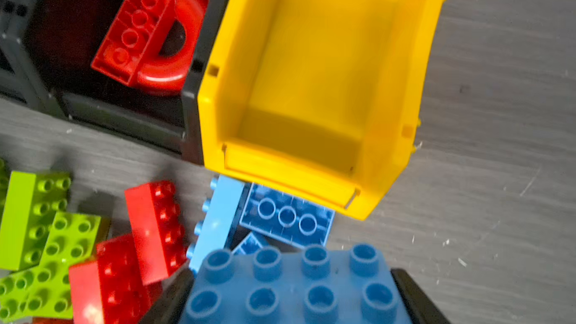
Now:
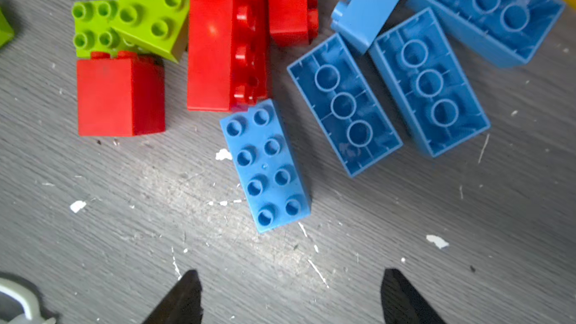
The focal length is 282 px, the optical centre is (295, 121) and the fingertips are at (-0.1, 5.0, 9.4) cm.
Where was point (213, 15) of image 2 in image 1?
[88, 306]
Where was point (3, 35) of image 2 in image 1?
out of view
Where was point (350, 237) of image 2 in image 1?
out of view
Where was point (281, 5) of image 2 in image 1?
[147, 263]
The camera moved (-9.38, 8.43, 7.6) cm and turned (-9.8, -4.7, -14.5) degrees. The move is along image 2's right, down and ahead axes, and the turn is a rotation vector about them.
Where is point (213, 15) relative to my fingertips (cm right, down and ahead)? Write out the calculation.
Same point in image 1: (88, 306)
Lens distortion: small, but non-square pixels can throw off triangulation
Depth ≈ 11.8 cm
Right of the camera ≈ -3.4 cm
Down from the camera ≈ -4.2 cm
Offset = (right, down, depth) - fingertips = (-3.4, -4.2, 11.8) - (-0.1, 5.0, 9.4) = (-3.3, -9.2, 2.4) cm
Would the fingertips close on that exact spot? no
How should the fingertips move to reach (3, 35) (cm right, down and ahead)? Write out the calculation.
Same point in image 1: out of view, so can't triangulate
Depth ≈ 17.7 cm
Right of the camera ≈ -18.3 cm
Down from the camera ≈ -5.2 cm
Offset = (right, down, depth) - fingertips = (-18.3, -5.2, 17.7) - (-0.1, 5.0, 9.4) = (-18.2, -10.2, 8.3) cm
Would the fingertips close on that exact spot? no
